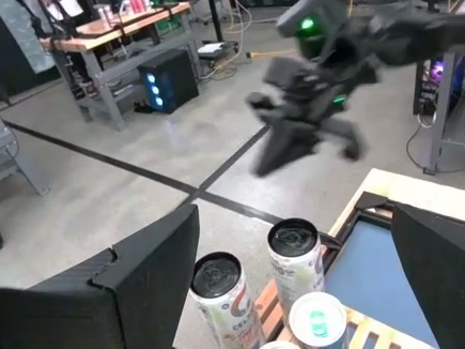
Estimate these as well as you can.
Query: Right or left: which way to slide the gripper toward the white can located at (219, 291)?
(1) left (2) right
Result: (1) left
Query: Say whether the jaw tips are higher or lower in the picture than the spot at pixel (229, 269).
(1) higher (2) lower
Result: (1) higher
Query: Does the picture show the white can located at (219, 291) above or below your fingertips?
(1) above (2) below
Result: (2) below
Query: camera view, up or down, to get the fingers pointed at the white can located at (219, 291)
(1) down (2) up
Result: (1) down
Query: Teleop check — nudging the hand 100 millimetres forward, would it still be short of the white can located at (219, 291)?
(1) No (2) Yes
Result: (2) Yes
